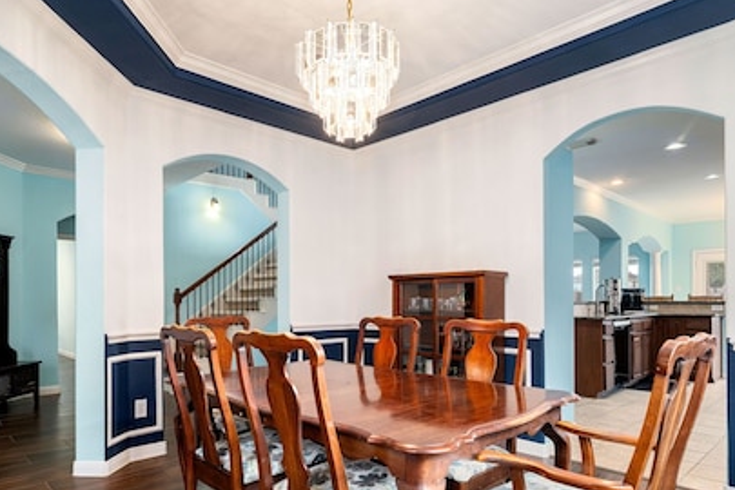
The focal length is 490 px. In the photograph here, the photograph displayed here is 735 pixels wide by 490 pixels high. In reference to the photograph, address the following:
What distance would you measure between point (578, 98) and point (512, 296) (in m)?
1.44

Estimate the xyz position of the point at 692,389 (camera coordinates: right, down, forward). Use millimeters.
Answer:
(887, 407, 1391)

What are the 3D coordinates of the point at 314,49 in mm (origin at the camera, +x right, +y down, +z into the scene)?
(-251, -863, 2309)

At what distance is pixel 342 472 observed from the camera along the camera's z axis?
1317mm

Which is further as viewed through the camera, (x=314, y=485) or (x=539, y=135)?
(x=539, y=135)

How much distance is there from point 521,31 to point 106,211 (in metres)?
2.87

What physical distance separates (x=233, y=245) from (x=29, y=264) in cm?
324

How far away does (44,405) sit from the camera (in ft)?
15.2

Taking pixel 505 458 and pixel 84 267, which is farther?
pixel 84 267

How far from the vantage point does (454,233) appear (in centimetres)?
421

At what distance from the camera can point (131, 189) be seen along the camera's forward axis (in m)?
3.36

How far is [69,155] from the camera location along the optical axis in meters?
4.88

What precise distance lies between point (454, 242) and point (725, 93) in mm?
1910

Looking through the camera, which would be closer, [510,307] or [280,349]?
[280,349]

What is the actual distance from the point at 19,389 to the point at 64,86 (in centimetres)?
330

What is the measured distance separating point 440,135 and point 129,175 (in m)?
2.52

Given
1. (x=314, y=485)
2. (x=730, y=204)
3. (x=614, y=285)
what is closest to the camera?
(x=314, y=485)

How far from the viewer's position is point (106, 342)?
3.01 metres

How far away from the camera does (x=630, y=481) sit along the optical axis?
4.02ft

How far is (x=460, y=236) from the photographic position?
13.7 ft

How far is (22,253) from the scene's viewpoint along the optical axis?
16.7ft

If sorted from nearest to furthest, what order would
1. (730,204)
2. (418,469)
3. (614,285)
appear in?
(418,469) → (730,204) → (614,285)

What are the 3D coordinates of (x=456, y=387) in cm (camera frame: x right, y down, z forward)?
(39, 64, 215)
